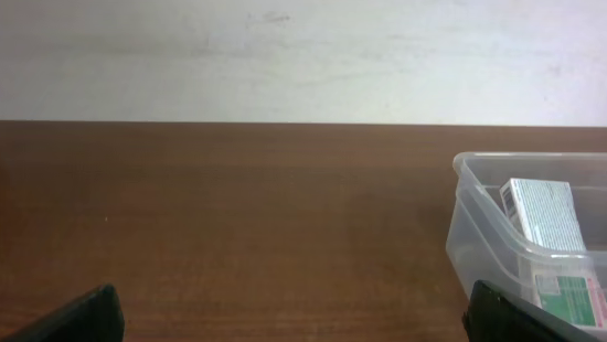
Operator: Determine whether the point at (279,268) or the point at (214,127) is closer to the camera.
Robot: Looking at the point at (279,268) and the point at (214,127), what sits nearer the lens is the point at (279,268).
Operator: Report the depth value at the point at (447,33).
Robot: Along the camera's viewing axis, the point at (447,33) is 564 millimetres out.
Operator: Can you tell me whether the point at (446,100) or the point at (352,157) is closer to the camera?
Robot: For the point at (446,100) versus the point at (352,157), closer to the camera is the point at (352,157).
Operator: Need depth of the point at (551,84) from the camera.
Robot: Measured from the camera, the point at (551,84) is 601 millimetres away.
